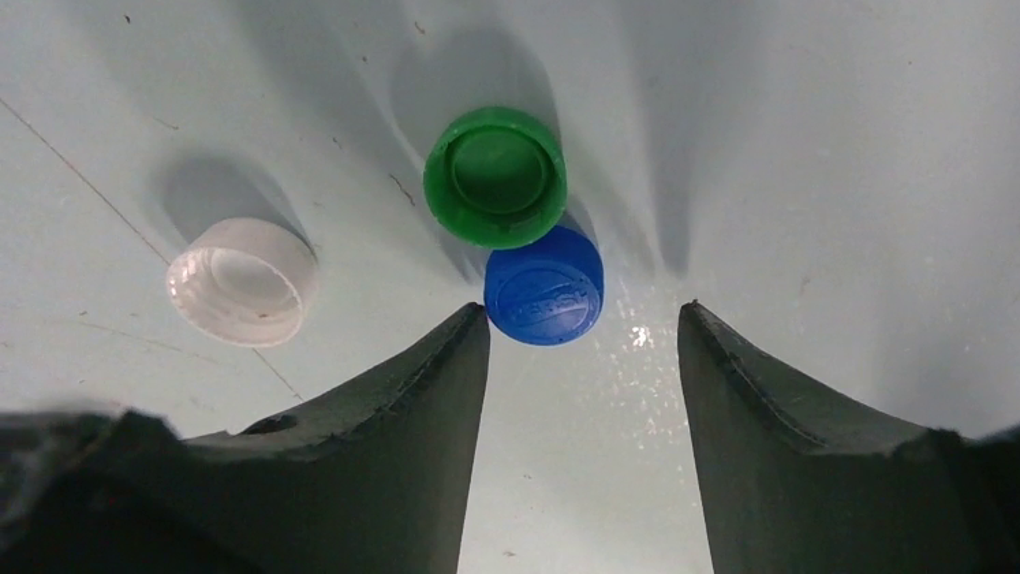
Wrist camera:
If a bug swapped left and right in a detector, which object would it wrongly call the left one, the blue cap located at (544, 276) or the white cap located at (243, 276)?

the blue cap

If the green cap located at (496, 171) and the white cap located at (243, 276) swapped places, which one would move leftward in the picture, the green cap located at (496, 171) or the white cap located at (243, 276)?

the green cap

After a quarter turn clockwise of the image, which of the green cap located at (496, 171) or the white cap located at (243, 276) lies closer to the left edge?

the white cap

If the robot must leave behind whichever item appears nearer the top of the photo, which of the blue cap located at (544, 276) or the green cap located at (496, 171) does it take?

the blue cap

